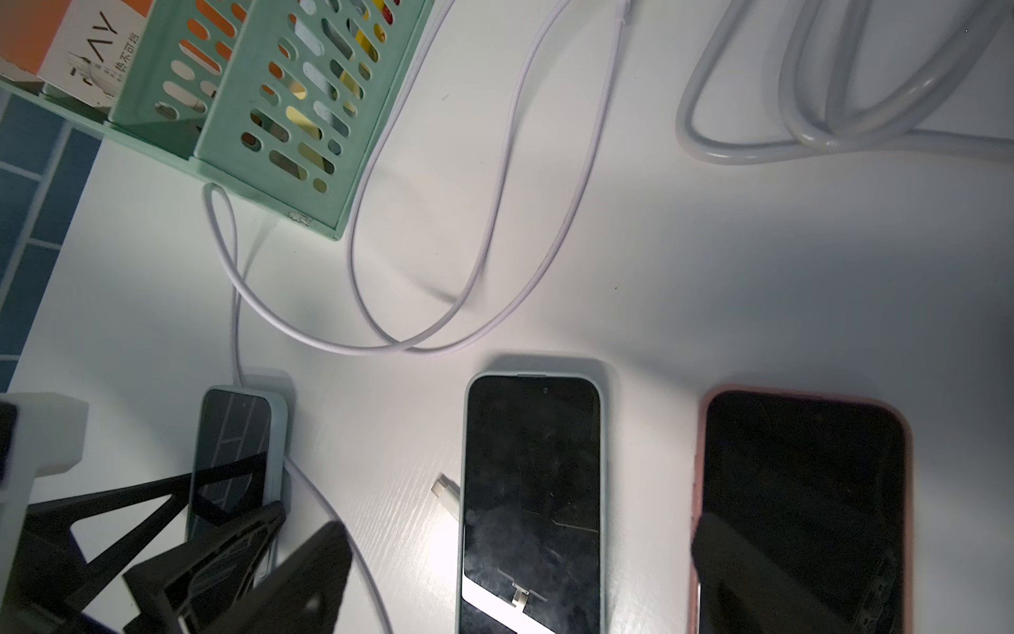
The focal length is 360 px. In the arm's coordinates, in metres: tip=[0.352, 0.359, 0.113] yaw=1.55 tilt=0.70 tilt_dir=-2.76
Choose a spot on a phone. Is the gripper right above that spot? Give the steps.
Phone: at (529, 538)
Spot straight below the gripper: (568, 467)
Gap right in the picture ≈ -0.021 m
Gap up in the picture ≈ -0.033 m
Picture right, in the arm's axes = (cos(yaw), sin(yaw)) = (cos(1.55), sin(1.55)) = (0.021, 1.000)
Picture up, in the arm's axes = (-sin(yaw), cos(yaw)) = (-1.000, 0.021)
Move = gap right × picture right + gap up × picture up = -0.021 × (0.021, 1.000) + (-0.033) × (-1.000, 0.021) = (0.033, -0.022) m
New position = tip + move = (0.352, 0.359) + (0.033, -0.022) = (0.385, 0.337) m
Distance to move = √(0.033² + (-0.022)²) = 0.040 m
Lined up (within 0.02 m)? 0.040 ≥ 0.02, so no
